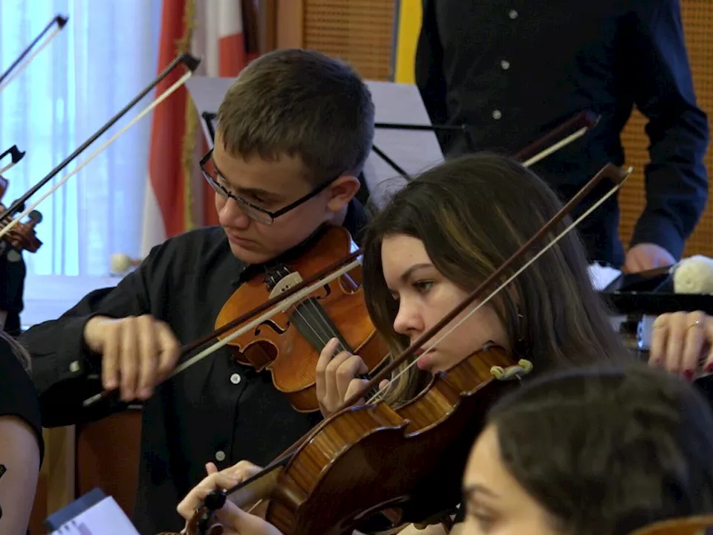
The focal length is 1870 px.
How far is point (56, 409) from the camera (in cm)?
218.8
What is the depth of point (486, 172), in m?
1.94
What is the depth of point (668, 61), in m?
2.74
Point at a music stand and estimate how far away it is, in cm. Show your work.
Position in the image: (390, 139)
Opposite edges: (191, 93), (440, 148)
Span in pixels = sqrt((440 - 191)^2 + (148 - 93)^2) = 255 px
Physical span ≈ 34.0 cm
Depth = focal length * physical span / span in pixels = 1870 * 34.0 / 255 = 249.3 cm
